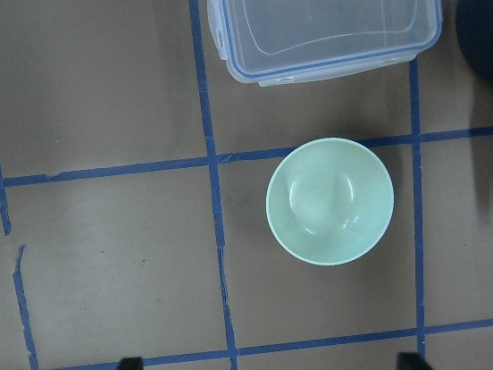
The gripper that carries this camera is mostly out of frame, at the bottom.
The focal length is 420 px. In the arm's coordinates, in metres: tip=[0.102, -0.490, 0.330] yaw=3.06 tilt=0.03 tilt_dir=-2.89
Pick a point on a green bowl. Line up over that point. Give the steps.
Green bowl: pixel (330, 189)
Going straight down, the gripper lands at: (239, 234)
Error right in the image ≈ 0.108 m
Error up in the image ≈ 0.051 m
Image right, in the arm's axes = (cos(yaw), sin(yaw)) = (cos(3.06), sin(3.06)) = (-0.997, 0.082)
Image up, in the arm's axes = (-sin(yaw), cos(yaw)) = (-0.082, -0.997)
Move = error right × image right + error up × image up = 0.108 × (-0.997, 0.082) + 0.051 × (-0.082, -0.997) = (-0.112, -0.042) m
New position = tip + move = (0.102, -0.490) + (-0.112, -0.042) = (-0.010, -0.532) m
Length of the move = √((-0.112)² + (-0.042)²) = 0.120 m
Lined up already (within 0.02 m)? 0.120 ≥ 0.02, so no
